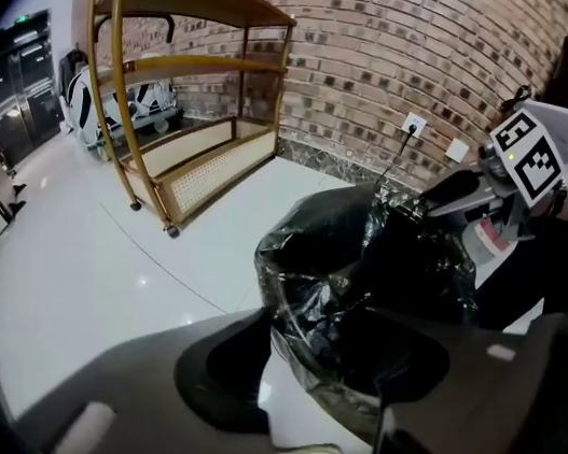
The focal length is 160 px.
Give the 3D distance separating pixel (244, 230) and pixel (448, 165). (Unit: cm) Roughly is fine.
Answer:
94 centimeters
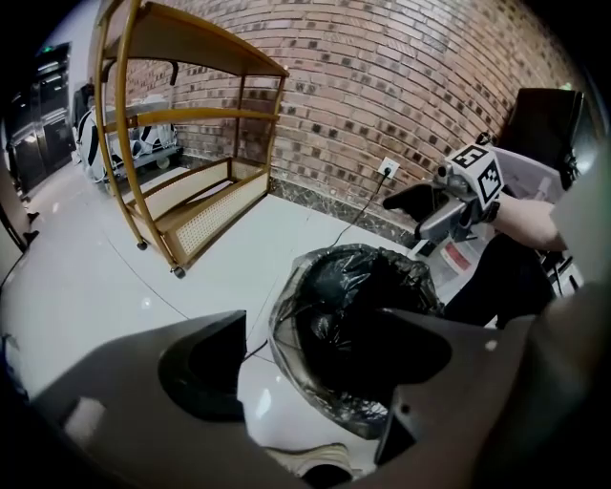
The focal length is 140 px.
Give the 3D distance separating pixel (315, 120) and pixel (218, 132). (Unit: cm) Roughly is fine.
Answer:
63 centimeters
